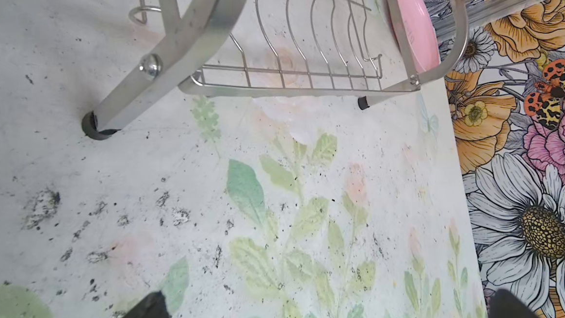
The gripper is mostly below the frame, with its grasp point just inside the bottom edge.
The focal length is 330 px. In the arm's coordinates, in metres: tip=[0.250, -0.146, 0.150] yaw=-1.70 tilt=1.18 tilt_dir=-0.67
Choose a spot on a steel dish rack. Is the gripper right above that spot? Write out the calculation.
Steel dish rack: at (289, 23)
Going straight down, the gripper lands at: (117, 307)
Gap right in the image ≈ 0.094 m
Gap up in the image ≈ 0.236 m
Image right, in the arm's axes = (cos(yaw), sin(yaw)) = (cos(-1.70), sin(-1.70)) = (-0.129, -0.992)
Image up, in the arm's axes = (-sin(yaw), cos(yaw)) = (0.992, -0.129)
Move = gap right × image right + gap up × image up = 0.094 × (-0.129, -0.992) + 0.236 × (0.992, -0.129) = (0.222, -0.124) m
Goal = tip + move = (0.250, -0.146) + (0.222, -0.124) = (0.472, -0.270) m
Distance to move = √(0.222² + (-0.124)²) = 0.254 m
Lined up (within 0.02 m)? 0.254 ≥ 0.02, so no
